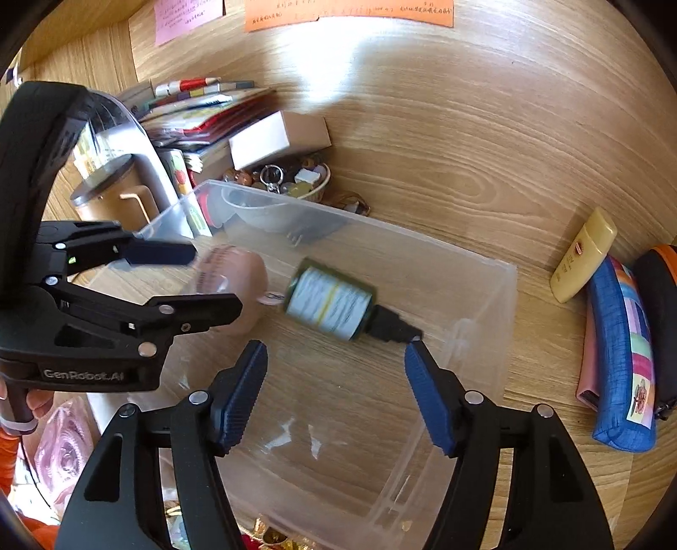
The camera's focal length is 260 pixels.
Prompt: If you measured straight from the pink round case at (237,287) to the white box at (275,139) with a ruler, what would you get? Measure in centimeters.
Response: Approximately 12.6 cm.

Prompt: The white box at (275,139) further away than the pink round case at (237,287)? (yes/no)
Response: Yes.

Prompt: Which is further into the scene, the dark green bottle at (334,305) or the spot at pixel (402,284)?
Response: The spot at pixel (402,284), I'd say.

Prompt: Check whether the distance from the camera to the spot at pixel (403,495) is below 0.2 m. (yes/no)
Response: Yes.

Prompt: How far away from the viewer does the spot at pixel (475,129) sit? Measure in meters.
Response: Roughly 0.175 m from the viewpoint.

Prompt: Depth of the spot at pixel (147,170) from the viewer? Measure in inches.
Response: It's about 8.1 in away.

